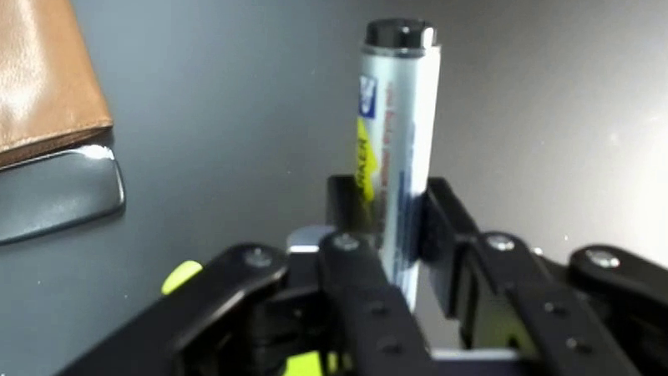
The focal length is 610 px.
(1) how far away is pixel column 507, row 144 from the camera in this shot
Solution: Estimated at 37 cm.
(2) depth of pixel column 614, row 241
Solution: Approximately 38 cm.
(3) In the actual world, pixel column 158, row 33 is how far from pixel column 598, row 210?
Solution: About 28 cm apart.
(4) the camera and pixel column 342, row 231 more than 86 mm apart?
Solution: Yes
